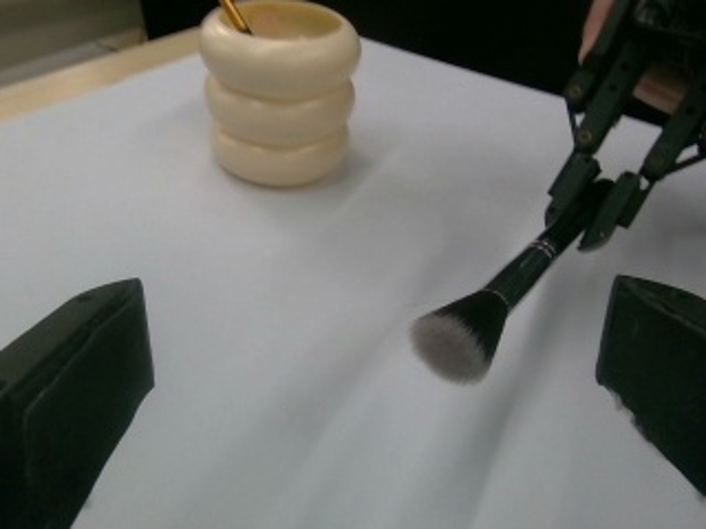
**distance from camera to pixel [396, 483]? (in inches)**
7.7 in

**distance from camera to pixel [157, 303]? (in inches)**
9.8 in

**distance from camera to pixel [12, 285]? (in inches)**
9.6 in

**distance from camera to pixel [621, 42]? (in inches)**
8.6 in

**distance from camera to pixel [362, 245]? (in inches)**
11.8 in

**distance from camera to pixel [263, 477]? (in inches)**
7.5 in

